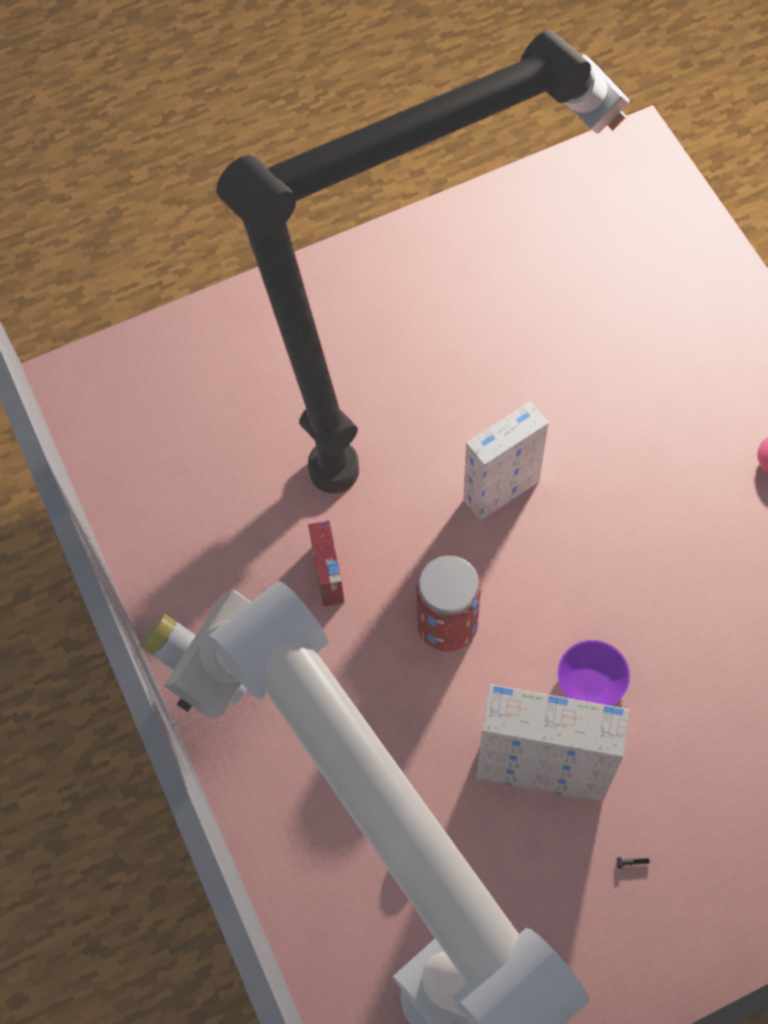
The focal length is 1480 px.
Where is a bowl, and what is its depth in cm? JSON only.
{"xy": [594, 673], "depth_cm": 188.2}
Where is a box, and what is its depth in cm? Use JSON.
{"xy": [326, 563], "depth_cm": 187.8}
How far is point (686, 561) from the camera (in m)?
1.95
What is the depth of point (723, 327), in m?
2.09
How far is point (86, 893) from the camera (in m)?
2.38
